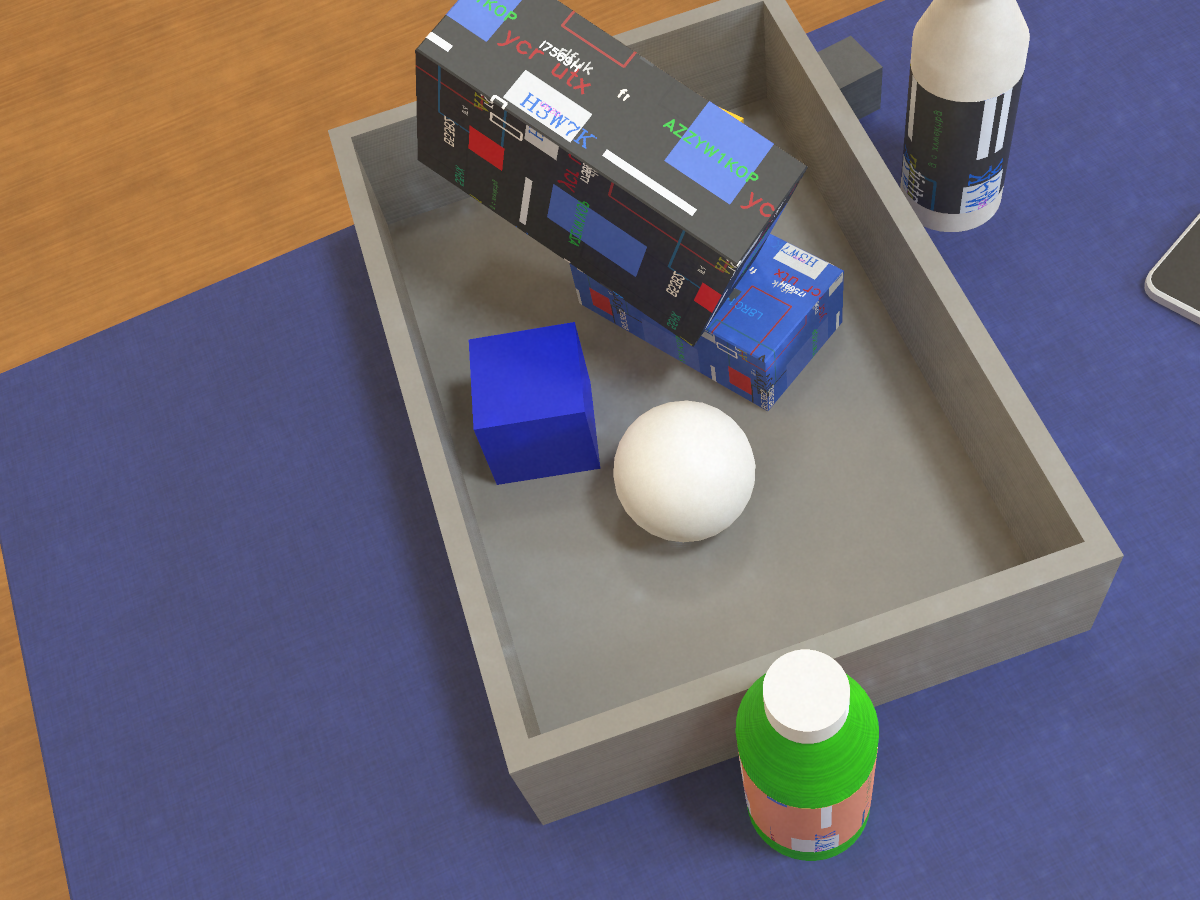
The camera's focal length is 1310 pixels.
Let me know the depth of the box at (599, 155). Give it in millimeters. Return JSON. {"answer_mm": 556}
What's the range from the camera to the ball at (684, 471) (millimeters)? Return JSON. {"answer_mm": 585}
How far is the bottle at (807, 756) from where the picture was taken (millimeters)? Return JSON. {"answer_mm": 465}
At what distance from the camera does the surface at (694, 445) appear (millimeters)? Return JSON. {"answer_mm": 587}
